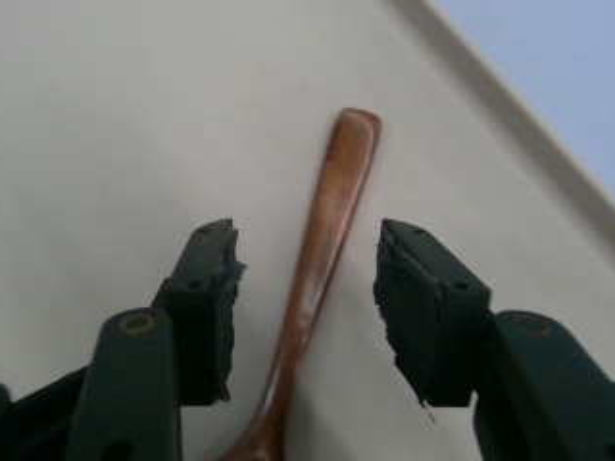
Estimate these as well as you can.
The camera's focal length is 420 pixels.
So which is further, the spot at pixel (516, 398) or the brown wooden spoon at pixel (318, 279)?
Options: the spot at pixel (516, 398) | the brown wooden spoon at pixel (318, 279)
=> the brown wooden spoon at pixel (318, 279)
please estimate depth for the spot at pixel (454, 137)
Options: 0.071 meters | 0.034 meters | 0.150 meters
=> 0.150 meters
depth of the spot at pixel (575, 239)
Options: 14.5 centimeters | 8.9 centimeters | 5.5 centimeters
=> 14.5 centimeters
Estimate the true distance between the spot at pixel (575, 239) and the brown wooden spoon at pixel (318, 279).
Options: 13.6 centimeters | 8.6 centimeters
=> 8.6 centimeters
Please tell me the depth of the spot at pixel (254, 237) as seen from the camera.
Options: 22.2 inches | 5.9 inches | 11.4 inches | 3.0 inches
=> 5.9 inches
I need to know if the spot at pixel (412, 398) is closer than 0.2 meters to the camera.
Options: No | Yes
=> Yes
